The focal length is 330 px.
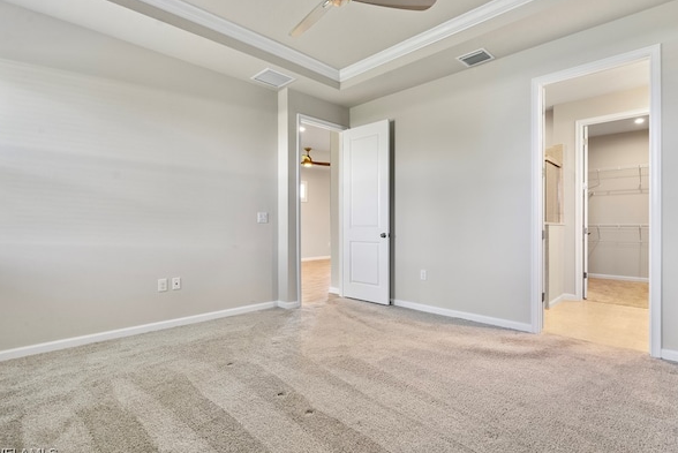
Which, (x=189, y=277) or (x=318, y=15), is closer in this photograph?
(x=318, y=15)

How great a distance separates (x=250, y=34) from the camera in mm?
3084

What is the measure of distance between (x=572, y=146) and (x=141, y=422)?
17.3ft

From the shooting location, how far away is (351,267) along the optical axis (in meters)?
4.54

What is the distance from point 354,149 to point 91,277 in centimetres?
314

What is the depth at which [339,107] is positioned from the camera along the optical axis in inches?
180

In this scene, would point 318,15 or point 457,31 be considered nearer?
point 318,15

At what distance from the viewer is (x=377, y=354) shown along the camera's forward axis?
8.44ft

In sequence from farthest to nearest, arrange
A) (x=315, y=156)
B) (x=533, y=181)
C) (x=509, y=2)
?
(x=315, y=156) → (x=533, y=181) → (x=509, y=2)

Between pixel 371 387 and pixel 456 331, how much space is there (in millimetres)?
1375

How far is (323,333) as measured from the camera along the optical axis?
307 cm

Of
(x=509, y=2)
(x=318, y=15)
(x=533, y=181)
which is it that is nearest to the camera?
(x=318, y=15)

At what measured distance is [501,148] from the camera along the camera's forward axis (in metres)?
3.24

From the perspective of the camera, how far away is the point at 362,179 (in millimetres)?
4356

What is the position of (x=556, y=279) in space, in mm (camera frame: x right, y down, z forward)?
(2817, 684, 4272)

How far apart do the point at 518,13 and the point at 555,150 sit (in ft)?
8.56

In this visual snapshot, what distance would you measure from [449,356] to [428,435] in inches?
39.8

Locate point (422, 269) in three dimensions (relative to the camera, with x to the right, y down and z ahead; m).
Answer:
(0.98, 0.49, 3.88)

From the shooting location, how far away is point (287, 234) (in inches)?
155

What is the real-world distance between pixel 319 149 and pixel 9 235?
6.72 meters

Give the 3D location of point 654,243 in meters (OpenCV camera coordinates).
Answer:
(2.34, 0.13, 2.43)

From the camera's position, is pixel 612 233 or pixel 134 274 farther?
pixel 612 233

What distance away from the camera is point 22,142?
8.29 ft
